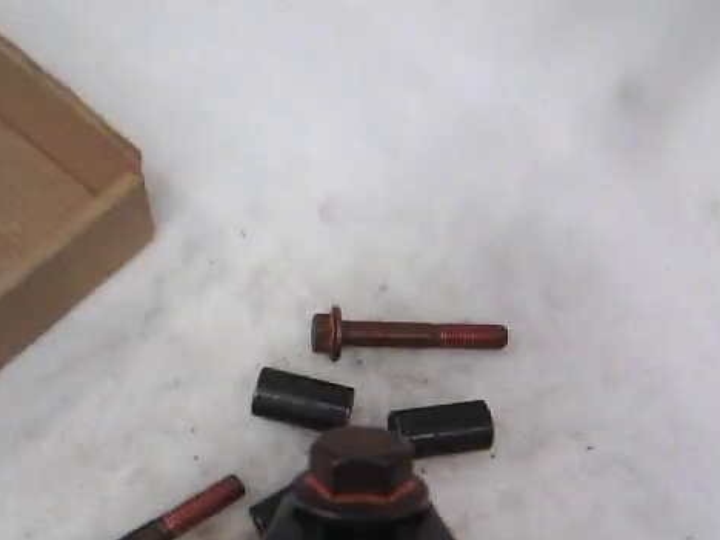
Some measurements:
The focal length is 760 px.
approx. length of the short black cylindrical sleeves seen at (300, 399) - 36 mm
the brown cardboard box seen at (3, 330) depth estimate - 261 mm
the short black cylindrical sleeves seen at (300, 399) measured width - 18 mm
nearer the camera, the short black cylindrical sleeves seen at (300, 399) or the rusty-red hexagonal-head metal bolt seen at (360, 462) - the rusty-red hexagonal-head metal bolt
